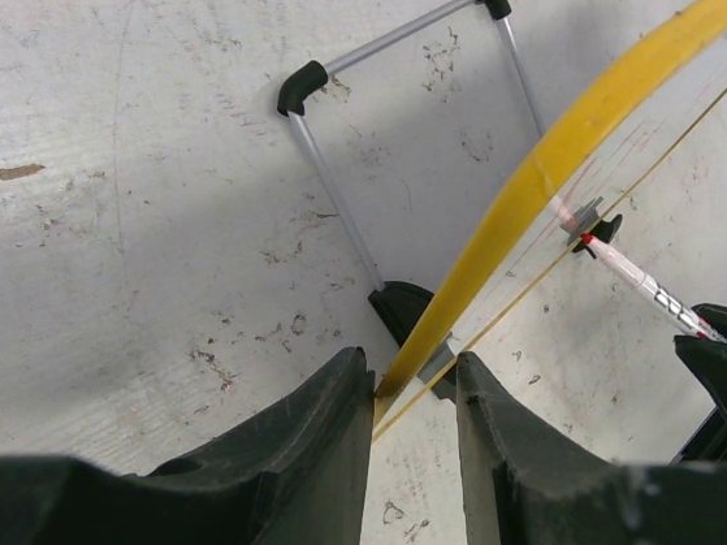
Operator: Fingertips to the marker located at (687, 321), what's the distance?
1: 28 cm 2: 16 cm
Robot: 2
